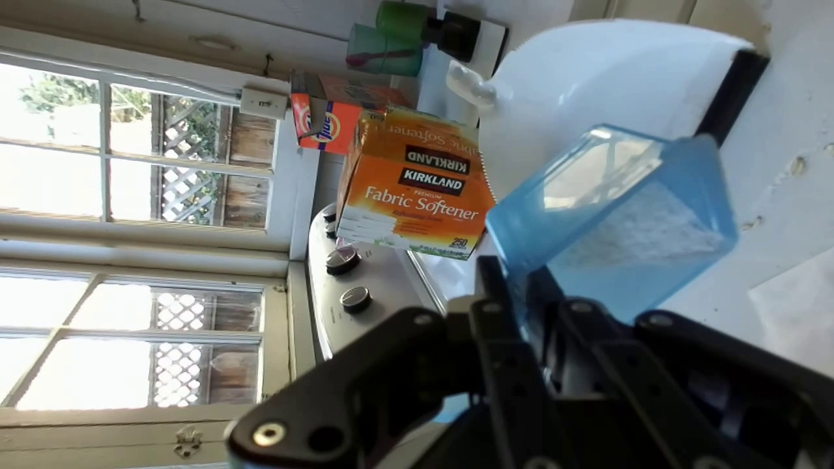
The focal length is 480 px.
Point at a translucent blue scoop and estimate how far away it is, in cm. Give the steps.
Location: (618, 217)
Edge pixels: (566, 150), (673, 292)
Size in pixels = sqrt((673 - 566)^2 + (292 - 150)^2) = 178 px
Real size: about 6.2 cm
Depth = focal length * real size / size in pixels = 480 * 6.2 / 178 = 16.7 cm
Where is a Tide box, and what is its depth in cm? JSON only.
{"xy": [328, 98], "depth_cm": 87.7}
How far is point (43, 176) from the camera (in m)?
1.461
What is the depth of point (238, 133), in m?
1.636
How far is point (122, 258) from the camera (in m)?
1.376
